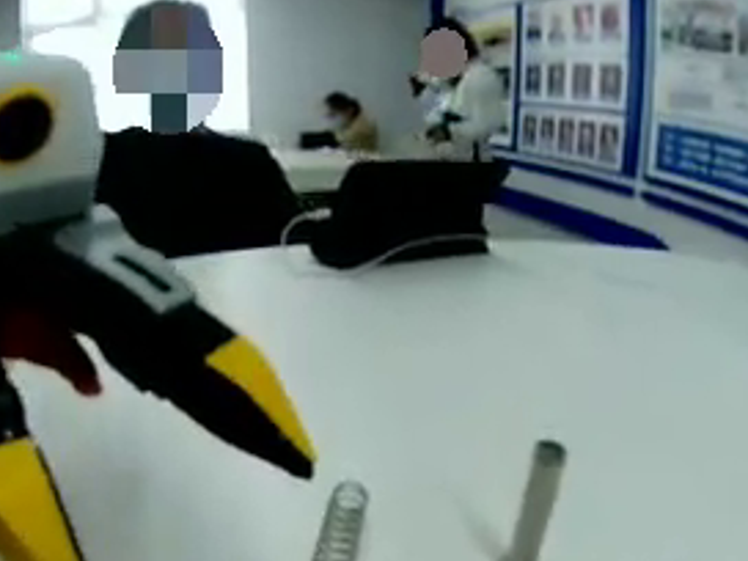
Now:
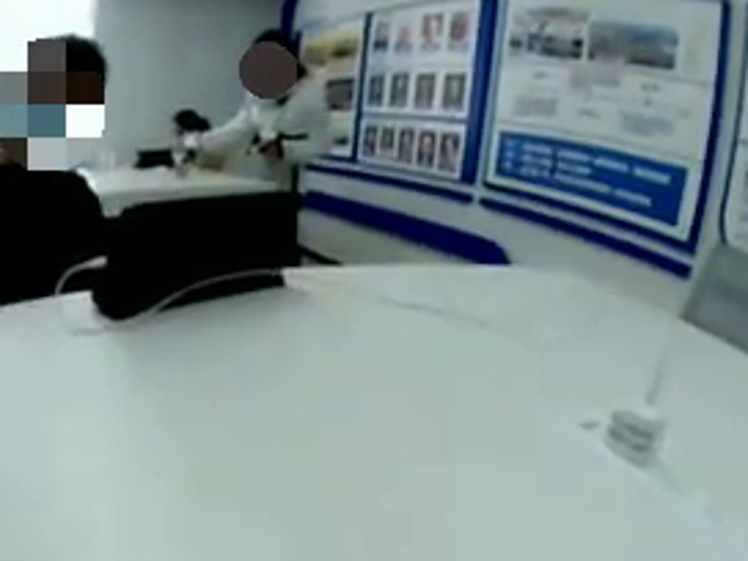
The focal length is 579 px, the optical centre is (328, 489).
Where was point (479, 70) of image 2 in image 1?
[634, 61]
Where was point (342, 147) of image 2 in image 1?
[502, 136]
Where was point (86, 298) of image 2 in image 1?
[305, 250]
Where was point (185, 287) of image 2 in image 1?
[403, 244]
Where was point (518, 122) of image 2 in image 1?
[675, 115]
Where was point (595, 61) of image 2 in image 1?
[745, 56]
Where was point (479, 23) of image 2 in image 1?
[630, 14]
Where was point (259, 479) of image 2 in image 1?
[516, 400]
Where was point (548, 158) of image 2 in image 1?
[706, 153]
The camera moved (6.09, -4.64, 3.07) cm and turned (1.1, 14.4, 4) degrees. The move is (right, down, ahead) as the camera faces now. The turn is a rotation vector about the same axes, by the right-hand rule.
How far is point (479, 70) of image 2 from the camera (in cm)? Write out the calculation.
In image 1: (634, 61)
Lens distortion: too large to triangulate
Depth by eye ≈ 227.5 cm
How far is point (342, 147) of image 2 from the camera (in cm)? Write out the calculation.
In image 1: (502, 136)
Lens distortion: too large to triangulate
Depth by eye ≈ 348.5 cm
